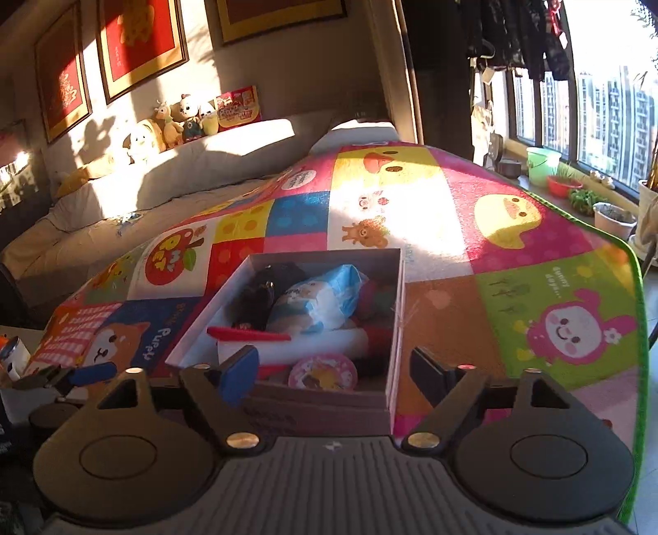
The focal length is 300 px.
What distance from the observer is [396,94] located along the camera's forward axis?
3.107 feet

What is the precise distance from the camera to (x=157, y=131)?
1.46 m

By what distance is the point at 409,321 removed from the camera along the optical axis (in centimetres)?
33.4

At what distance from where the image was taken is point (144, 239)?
1.03 metres

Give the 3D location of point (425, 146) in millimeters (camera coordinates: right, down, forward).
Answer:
(207, -293, 620)

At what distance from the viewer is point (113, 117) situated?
4.771 feet

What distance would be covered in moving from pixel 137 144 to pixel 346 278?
1850 millimetres

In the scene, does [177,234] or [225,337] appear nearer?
[225,337]

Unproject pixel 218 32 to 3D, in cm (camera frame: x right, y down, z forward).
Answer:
(-62.8, -134.2, 119.4)

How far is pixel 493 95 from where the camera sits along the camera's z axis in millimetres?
2916

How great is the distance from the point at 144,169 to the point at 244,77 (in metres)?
0.76

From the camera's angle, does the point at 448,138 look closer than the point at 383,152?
No

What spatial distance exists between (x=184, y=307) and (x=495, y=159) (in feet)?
8.98

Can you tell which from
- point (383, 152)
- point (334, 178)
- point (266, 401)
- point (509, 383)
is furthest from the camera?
point (383, 152)

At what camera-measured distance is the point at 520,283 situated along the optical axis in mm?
330

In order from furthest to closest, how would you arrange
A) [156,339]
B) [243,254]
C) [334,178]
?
[334,178]
[243,254]
[156,339]

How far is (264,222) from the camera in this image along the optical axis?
19.03 inches

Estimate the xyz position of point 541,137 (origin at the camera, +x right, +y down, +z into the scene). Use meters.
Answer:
(2.262, -1.519, 2.499)

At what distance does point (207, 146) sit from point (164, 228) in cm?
55.8

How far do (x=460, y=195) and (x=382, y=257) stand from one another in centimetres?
22.1

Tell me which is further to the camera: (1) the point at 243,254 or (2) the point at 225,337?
(1) the point at 243,254

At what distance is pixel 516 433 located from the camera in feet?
0.17

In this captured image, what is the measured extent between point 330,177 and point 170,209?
1.05m
